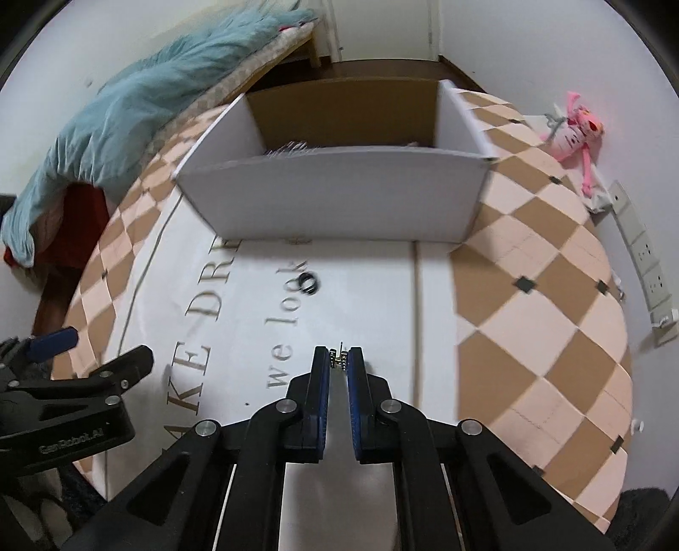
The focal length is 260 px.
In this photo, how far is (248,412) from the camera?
0.128 meters

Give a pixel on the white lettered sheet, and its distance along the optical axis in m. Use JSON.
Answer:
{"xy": [382, 297], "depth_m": 0.149}

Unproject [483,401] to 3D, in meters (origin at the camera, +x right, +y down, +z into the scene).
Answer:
(0.077, 0.060, 0.113)

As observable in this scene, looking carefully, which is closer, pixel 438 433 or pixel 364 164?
pixel 438 433

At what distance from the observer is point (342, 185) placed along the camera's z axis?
12.8cm

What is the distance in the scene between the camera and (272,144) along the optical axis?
22.6 centimetres

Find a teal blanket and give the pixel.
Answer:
(128, 97)

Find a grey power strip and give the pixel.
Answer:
[645,263]

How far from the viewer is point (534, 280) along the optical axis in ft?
0.451

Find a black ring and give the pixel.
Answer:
(308, 281)

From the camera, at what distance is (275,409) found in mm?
72

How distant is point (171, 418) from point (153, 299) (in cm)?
9.6

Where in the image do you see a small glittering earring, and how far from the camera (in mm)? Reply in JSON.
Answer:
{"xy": [338, 362], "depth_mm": 134}

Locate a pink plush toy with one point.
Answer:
(573, 128)

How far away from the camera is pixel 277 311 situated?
154 millimetres

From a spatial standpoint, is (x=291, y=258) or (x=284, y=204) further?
(x=291, y=258)

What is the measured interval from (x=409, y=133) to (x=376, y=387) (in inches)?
8.41

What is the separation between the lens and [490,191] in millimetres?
176

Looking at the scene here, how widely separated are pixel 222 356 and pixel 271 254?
0.075 meters

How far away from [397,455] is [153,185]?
1.209 ft

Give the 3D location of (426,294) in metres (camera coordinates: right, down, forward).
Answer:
(0.051, 0.004, 0.146)

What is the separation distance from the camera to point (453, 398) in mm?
117

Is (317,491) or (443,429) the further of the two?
(317,491)
